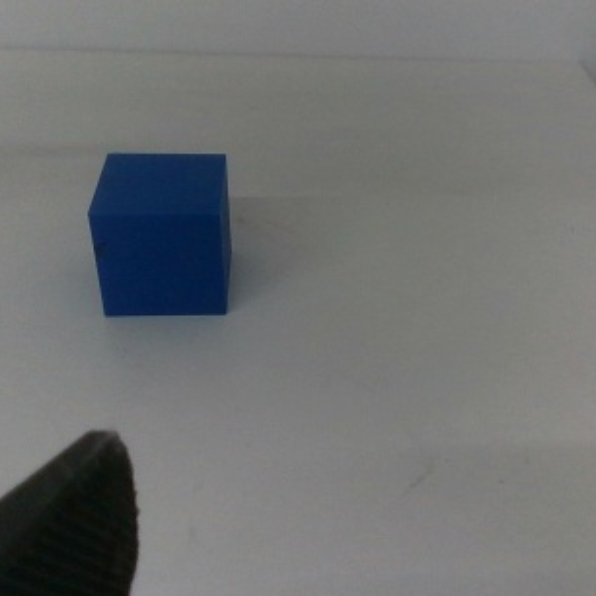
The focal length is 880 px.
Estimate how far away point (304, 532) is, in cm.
29.1
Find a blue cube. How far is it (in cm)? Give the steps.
Location: (158, 215)
Endpoints: (158, 154), (158, 314)
Apparent size = 314 - 154 = 160 px
Real size ≈ 7.0 cm
Distance from the camera = focal length * real size / apparent size = 880 * 7.0 / 160 = 38.5 cm
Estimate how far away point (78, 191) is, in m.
0.467
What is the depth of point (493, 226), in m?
0.460
